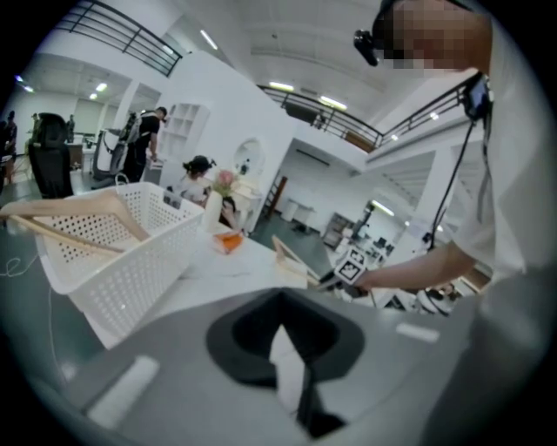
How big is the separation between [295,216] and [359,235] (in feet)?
10.060

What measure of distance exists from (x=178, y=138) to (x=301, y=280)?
3107 millimetres

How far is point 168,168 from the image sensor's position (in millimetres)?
1739

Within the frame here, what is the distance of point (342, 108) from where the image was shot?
440.6cm

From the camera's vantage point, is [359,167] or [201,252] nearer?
[201,252]

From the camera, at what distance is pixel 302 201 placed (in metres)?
4.499

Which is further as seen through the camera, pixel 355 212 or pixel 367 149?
pixel 355 212

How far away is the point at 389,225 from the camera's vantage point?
4903mm

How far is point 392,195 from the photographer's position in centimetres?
359.5

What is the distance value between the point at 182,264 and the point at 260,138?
2161mm

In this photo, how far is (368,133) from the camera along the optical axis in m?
2.899

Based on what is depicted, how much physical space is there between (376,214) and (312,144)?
4211mm

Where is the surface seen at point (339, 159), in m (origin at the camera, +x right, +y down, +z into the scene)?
(1.523, -1.627, 2.979)

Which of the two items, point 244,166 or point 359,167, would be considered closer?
point 244,166

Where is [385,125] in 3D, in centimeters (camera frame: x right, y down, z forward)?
(382.3, -356.4, 331.9)

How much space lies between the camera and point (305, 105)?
3.143 metres

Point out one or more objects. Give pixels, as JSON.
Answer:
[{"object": "white perforated container", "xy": [130, 270]}]

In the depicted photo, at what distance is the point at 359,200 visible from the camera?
13.900 ft
